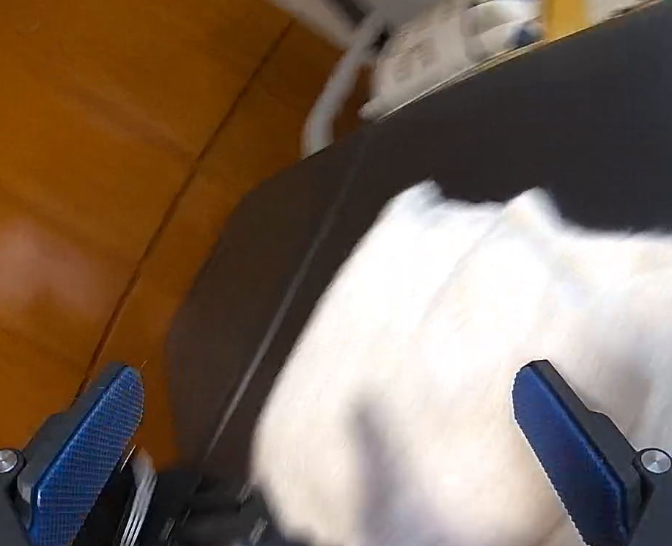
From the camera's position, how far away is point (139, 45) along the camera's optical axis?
1.421 metres

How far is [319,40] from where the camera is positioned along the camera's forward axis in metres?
1.717

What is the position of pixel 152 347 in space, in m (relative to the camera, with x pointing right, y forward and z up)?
(-0.599, 1.399, -0.253)

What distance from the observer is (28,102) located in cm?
124.7

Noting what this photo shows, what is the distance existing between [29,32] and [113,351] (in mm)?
1226

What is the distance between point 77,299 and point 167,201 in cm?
45.2

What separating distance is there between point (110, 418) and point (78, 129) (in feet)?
5.168

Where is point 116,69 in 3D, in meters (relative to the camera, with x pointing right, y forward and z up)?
(-0.794, 1.388, 0.723)

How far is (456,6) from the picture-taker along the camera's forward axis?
81.4cm

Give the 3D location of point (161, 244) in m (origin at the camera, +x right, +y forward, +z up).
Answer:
(-0.581, 1.438, 0.090)

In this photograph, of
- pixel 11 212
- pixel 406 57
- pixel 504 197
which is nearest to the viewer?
pixel 504 197

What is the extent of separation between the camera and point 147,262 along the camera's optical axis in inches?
55.71

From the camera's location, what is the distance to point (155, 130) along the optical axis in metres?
1.448

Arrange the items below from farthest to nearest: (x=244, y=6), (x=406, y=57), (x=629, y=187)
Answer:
(x=244, y=6)
(x=406, y=57)
(x=629, y=187)

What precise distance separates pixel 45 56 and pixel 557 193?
1736 mm

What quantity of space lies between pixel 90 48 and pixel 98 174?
500 mm

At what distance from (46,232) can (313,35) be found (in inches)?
50.91

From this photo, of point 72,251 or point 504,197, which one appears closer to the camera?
point 504,197

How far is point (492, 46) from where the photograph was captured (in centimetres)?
70.4

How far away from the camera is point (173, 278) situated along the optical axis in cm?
144.8

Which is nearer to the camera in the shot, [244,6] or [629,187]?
[629,187]

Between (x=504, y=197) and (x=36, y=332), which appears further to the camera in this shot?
(x=36, y=332)

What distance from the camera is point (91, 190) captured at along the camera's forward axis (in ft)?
4.421
